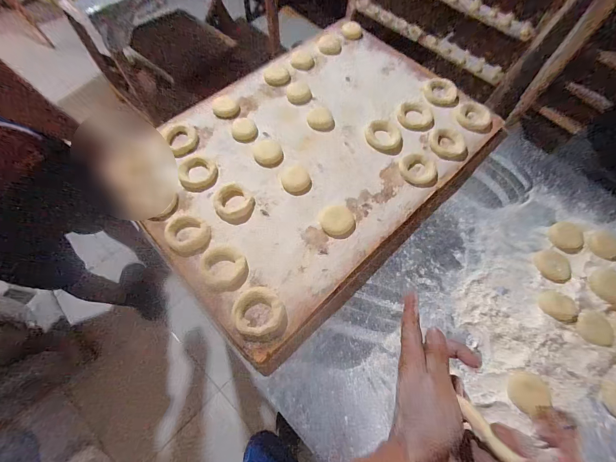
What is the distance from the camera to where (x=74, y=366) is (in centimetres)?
110.2

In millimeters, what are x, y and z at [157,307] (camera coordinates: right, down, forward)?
(-660, 335, 1319)

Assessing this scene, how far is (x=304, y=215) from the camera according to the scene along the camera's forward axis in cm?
47.1

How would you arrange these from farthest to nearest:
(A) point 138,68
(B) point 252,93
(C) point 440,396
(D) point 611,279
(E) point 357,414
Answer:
(A) point 138,68
(B) point 252,93
(D) point 611,279
(E) point 357,414
(C) point 440,396

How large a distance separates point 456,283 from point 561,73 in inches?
50.32

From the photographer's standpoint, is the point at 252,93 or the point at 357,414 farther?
the point at 252,93

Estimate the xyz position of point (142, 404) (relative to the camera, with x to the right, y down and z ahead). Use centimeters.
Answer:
(-66.1, 69.6, 120.4)

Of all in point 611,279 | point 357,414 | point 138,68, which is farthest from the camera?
point 138,68

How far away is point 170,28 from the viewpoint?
1.50 m

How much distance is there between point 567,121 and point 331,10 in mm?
1580

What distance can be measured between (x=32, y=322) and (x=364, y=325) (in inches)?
51.85

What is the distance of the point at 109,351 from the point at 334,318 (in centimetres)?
117.4

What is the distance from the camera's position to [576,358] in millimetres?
396

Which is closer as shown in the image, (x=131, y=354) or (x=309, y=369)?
(x=309, y=369)

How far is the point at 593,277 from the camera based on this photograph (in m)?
0.45

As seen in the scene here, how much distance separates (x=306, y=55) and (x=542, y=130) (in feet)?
4.12

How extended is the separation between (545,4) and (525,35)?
4.46 inches

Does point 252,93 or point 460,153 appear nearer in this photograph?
point 460,153

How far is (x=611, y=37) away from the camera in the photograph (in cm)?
101.6

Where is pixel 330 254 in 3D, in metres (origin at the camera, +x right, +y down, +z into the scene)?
(0.033, 0.034, 0.441)

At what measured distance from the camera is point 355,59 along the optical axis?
62.3cm

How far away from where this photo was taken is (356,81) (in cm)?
59.6

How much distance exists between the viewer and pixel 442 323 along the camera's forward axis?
0.43m
